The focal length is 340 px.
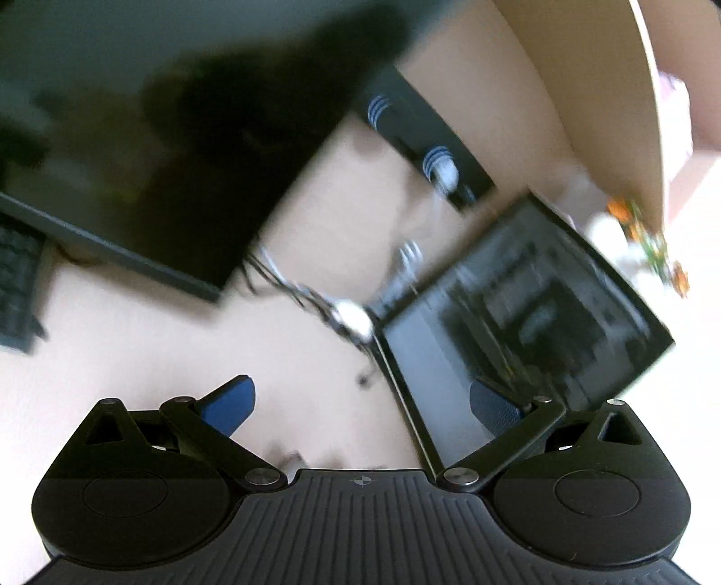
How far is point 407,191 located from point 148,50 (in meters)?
0.444

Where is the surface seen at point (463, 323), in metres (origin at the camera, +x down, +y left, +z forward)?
(0.044, -0.166, 0.527)

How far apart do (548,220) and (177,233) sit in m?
0.501

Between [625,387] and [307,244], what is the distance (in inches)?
20.24

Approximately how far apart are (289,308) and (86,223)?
346mm

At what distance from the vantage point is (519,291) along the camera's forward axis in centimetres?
47.3

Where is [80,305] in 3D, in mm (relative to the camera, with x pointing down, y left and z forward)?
(9, 278, 246)

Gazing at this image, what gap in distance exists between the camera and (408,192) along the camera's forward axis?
0.532 metres

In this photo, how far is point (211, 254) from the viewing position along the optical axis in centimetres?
26.4

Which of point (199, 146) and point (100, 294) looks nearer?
point (199, 146)

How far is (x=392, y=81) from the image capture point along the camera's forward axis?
0.371m

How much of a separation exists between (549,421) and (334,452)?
350 millimetres

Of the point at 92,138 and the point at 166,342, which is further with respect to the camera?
the point at 166,342

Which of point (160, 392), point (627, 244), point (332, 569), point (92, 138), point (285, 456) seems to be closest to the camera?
point (332, 569)

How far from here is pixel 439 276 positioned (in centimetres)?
59.0

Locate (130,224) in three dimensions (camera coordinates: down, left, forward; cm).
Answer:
(-5.8, 18.2, 21.6)

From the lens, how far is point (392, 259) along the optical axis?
0.624 metres

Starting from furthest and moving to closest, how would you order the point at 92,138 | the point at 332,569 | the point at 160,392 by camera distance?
the point at 160,392 > the point at 92,138 > the point at 332,569

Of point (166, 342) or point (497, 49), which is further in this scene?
point (497, 49)

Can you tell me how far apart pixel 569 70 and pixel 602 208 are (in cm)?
29.2

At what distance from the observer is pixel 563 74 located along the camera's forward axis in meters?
0.354

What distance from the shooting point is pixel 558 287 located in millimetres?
426

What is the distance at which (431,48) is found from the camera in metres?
0.355
